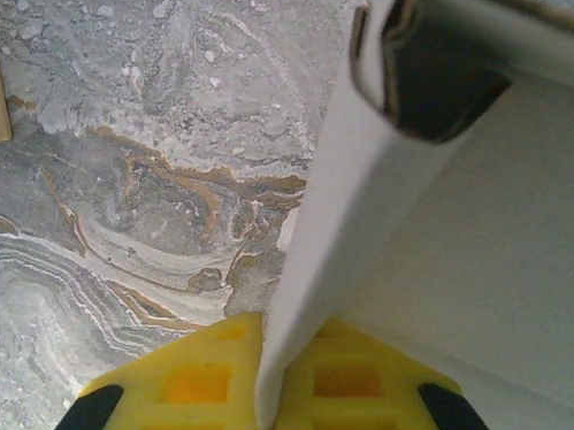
The paper box seen at (460, 237) right or left of gripper? Answer: Right
Hey, if I want the gripper to keep clear of the paper box seen at (460, 237), should it head down or up in the picture? Answer: Down
